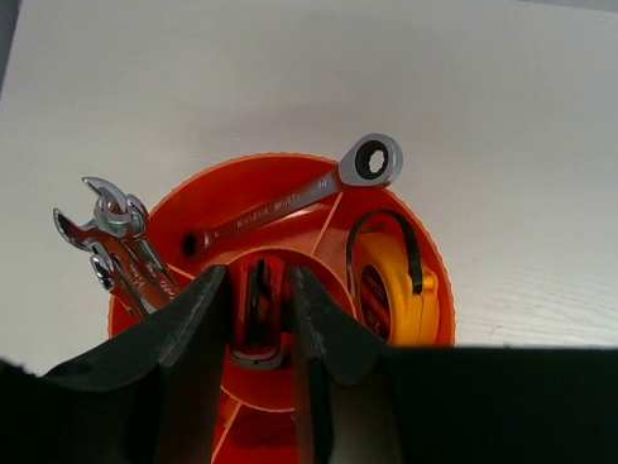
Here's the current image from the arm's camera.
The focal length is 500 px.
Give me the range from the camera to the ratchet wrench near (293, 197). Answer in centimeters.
Approximately 22.5 centimeters.

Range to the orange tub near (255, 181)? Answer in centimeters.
About 23.4 centimeters from the camera.

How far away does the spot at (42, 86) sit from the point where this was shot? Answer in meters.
Roughly 0.319 meters from the viewpoint.

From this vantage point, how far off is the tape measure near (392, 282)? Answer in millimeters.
Approximately 221 millimeters.

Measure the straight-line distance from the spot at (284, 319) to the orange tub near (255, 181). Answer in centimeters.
roughly 10.3 centimeters

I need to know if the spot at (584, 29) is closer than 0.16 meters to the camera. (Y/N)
N

